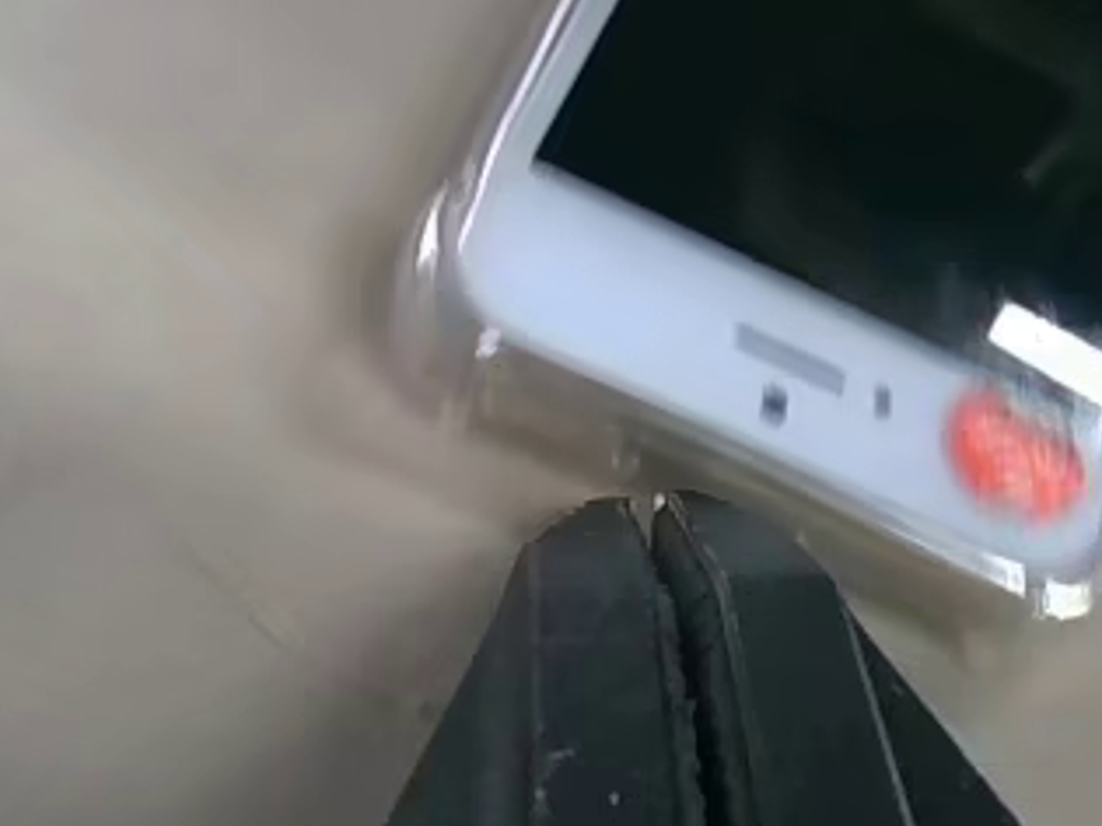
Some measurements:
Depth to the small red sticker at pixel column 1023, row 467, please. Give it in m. 0.106 m
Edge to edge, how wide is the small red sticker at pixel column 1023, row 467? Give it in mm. 11 mm
